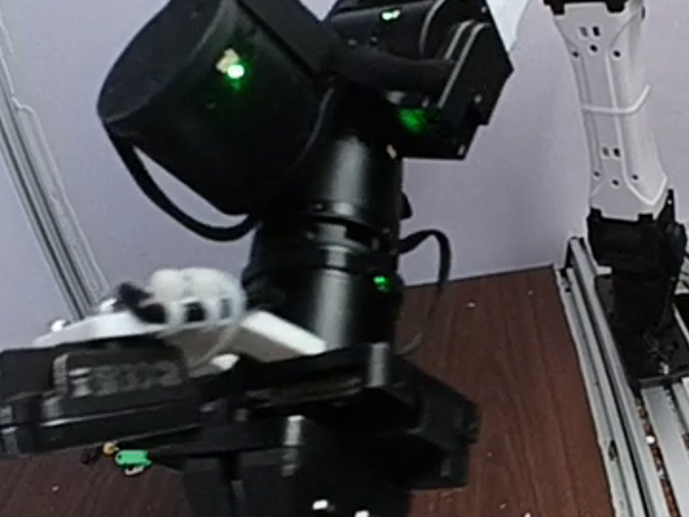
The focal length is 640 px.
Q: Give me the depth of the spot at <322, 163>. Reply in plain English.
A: The spot at <322, 163> appears at a camera distance of 8.9 in.
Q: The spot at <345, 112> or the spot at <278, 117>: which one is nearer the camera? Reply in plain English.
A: Of the two, the spot at <345, 112> and the spot at <278, 117>, the one nearest the camera is the spot at <278, 117>.
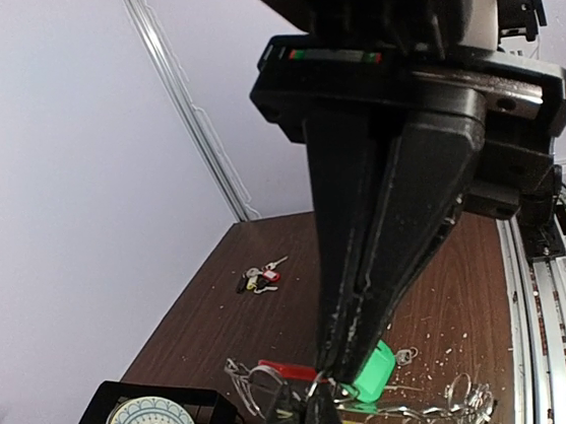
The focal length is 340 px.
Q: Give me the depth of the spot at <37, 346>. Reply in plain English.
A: The spot at <37, 346> appears at a camera distance of 19.1 in.
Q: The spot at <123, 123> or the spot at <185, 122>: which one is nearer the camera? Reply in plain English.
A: Of the two, the spot at <123, 123> and the spot at <185, 122>, the one nearest the camera is the spot at <123, 123>.
